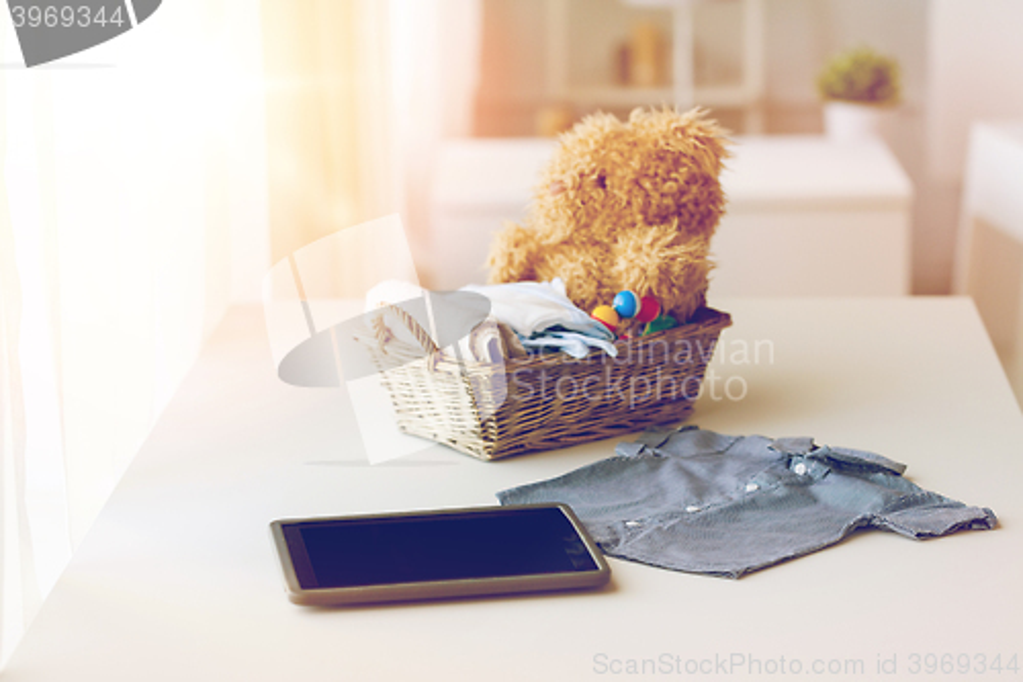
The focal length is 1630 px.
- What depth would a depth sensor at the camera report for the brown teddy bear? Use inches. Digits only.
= 49.0
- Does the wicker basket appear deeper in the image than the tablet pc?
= yes
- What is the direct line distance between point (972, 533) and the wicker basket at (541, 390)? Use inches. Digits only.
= 11.9
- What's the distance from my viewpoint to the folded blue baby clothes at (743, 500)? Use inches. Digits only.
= 41.4
